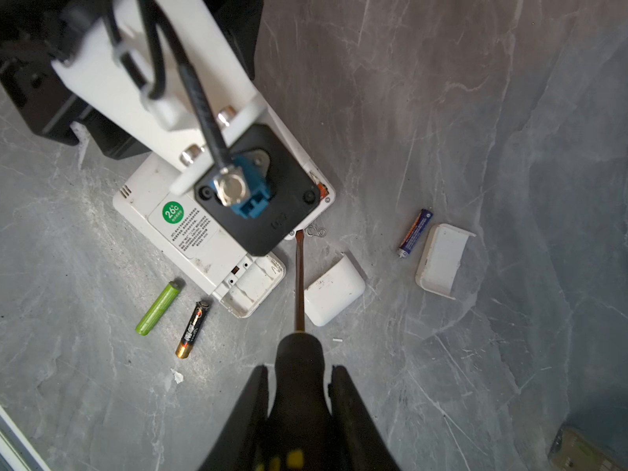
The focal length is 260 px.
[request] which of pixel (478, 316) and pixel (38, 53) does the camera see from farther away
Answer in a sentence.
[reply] Between pixel (478, 316) and pixel (38, 53), the one lying at greater depth is pixel (478, 316).
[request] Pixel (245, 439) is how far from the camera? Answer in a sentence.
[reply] The camera is separated from pixel (245, 439) by 2.5 inches.
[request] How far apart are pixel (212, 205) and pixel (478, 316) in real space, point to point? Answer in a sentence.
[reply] The segment joining pixel (212, 205) and pixel (478, 316) has a length of 10.4 inches.
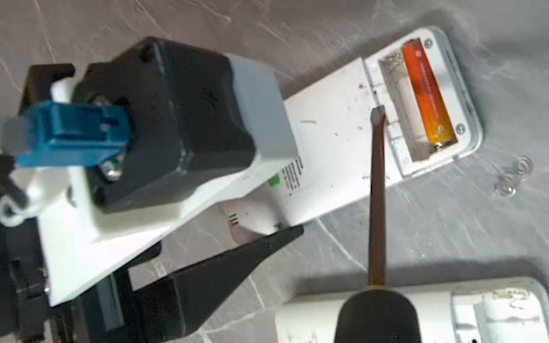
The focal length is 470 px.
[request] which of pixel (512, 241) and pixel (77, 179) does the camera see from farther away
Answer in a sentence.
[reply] Between pixel (512, 241) and pixel (77, 179), the one lying at greater depth is pixel (512, 241).
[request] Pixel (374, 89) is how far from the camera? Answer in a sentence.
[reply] The camera is separated from pixel (374, 89) by 7.9 inches.
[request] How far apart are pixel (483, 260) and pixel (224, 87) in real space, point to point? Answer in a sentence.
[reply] The segment joining pixel (483, 260) and pixel (224, 87) has a length of 5.2 inches.
